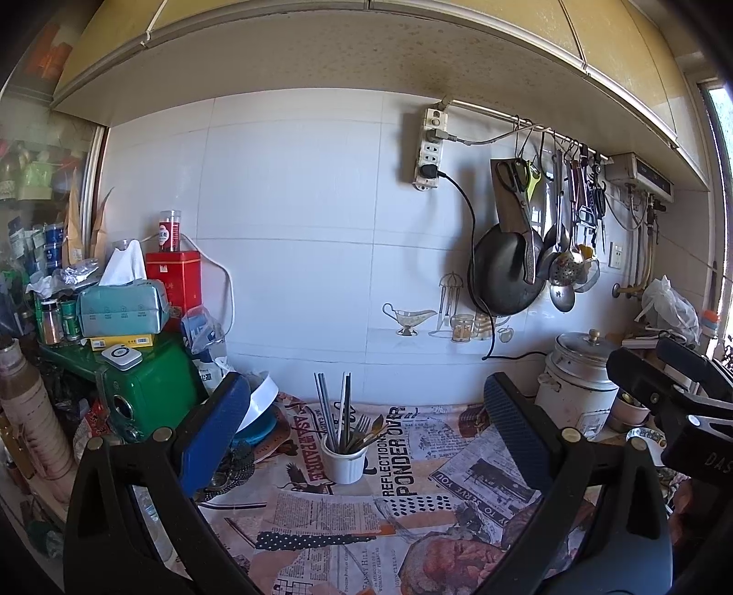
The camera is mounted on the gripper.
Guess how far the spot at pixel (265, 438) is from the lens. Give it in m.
0.561 m or so.
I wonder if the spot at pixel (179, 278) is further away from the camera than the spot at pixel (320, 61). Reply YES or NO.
YES
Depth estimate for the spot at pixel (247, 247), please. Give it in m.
About 0.618 m from the camera.
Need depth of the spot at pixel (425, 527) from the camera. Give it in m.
The depth is 0.374 m.
